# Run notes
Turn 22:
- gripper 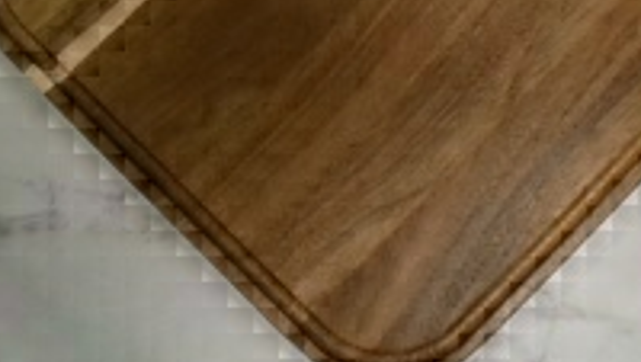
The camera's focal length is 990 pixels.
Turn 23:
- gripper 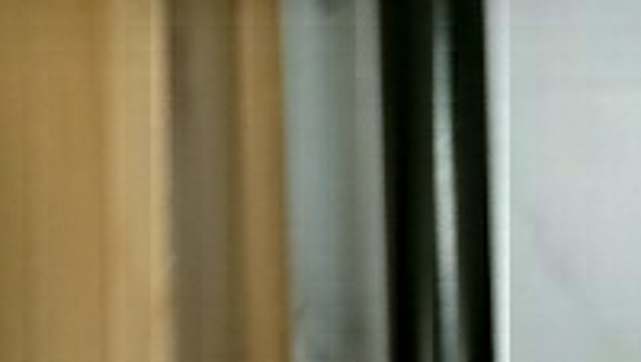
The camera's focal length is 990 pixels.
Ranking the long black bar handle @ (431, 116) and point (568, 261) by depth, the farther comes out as point (568, 261).
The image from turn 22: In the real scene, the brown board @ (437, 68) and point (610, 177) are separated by 9.4 centimetres, point to point.
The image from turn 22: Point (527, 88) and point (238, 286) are 16.0 centimetres apart.
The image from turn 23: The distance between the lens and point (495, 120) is 27.0 centimetres.
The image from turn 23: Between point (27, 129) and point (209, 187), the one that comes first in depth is point (27, 129).
